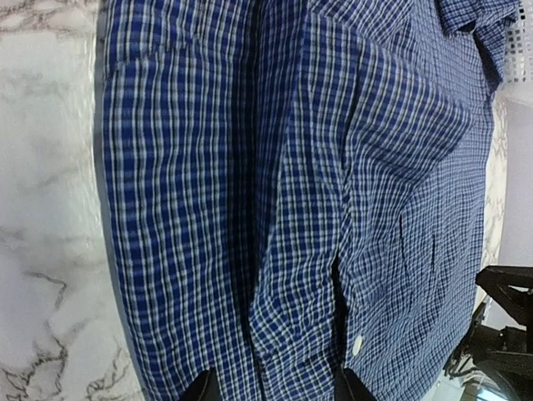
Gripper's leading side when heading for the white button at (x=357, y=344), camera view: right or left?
right

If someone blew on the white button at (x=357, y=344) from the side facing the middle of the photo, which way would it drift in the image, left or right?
right

